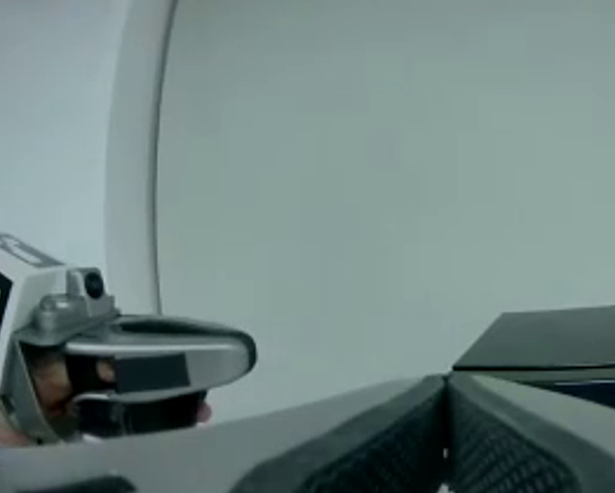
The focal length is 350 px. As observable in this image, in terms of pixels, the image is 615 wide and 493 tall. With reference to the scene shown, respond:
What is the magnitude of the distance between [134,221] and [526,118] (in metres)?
1.308

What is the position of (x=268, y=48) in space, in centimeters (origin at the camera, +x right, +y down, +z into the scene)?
(-16.8, -66.5, 115.8)

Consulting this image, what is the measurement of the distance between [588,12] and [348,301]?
4.251 feet

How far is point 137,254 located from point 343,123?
79.6cm

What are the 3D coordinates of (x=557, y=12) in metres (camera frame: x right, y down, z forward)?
(0.786, -0.808, 0.833)

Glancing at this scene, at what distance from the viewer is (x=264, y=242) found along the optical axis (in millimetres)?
1165

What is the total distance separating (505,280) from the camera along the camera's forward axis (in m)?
0.933

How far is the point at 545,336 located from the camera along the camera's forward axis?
0.489 meters

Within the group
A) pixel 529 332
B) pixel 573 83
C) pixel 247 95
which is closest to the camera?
pixel 529 332

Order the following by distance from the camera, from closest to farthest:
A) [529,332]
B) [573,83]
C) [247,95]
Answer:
1. [529,332]
2. [573,83]
3. [247,95]

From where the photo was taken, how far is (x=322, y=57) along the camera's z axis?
1.096 metres

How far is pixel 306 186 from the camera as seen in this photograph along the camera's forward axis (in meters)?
1.117

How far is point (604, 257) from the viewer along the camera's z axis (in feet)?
2.712

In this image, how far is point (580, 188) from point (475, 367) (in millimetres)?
793

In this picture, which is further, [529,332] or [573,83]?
[573,83]

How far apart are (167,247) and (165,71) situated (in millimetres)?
637

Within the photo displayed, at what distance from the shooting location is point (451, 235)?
98.0 cm

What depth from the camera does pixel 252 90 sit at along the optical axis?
117.5 centimetres

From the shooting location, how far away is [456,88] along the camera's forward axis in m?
0.960

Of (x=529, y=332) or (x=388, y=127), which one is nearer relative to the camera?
(x=529, y=332)

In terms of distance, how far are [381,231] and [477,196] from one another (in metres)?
0.310

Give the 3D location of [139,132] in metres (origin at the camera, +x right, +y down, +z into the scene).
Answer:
(-0.594, -0.368, 1.232)

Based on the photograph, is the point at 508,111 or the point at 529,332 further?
the point at 508,111
